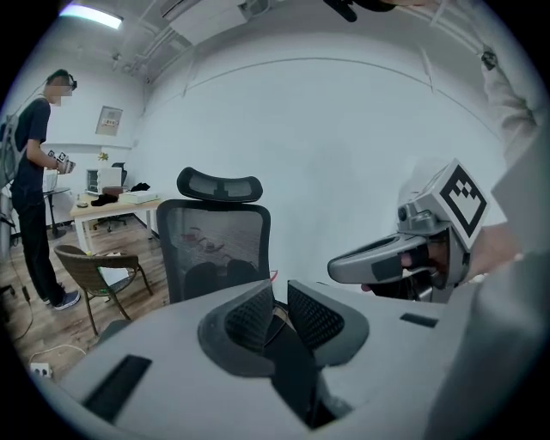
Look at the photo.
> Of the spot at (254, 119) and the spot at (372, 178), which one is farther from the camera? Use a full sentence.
Between the spot at (372, 178) and the spot at (254, 119), the object deeper in the scene is the spot at (254, 119).
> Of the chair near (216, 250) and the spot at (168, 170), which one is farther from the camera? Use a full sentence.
Between the spot at (168, 170) and the chair near (216, 250), the object deeper in the scene is the spot at (168, 170).
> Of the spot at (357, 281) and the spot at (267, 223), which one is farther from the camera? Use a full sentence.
Between the spot at (267, 223) and the spot at (357, 281), the object deeper in the scene is the spot at (267, 223).
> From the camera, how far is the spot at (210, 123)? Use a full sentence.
Along the camera's viewing axis, the spot at (210, 123) is 97.1 cm out.
